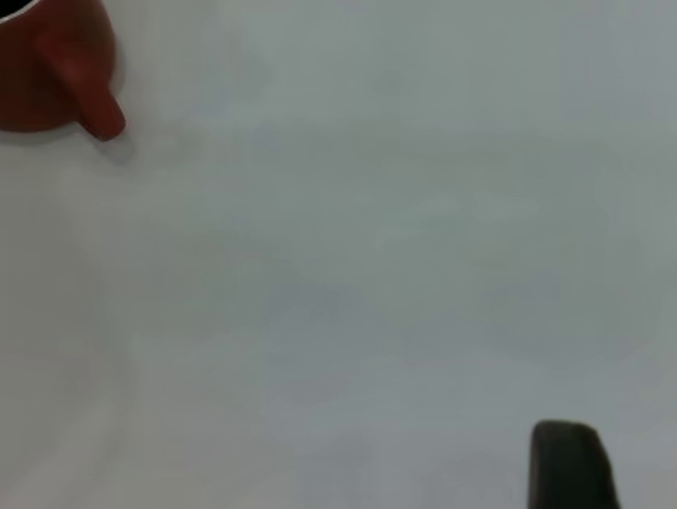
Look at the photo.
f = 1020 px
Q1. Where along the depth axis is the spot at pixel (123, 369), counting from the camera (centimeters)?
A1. It's about 50.0 cm away.

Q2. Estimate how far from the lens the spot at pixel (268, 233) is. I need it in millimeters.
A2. Roughly 529 mm.

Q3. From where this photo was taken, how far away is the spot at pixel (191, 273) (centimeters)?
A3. About 52.1 cm from the camera.

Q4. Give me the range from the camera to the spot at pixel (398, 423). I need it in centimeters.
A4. Maybe 48.2 cm.

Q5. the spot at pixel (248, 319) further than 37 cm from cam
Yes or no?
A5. Yes

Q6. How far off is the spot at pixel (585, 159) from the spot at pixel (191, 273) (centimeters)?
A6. 21.5 cm

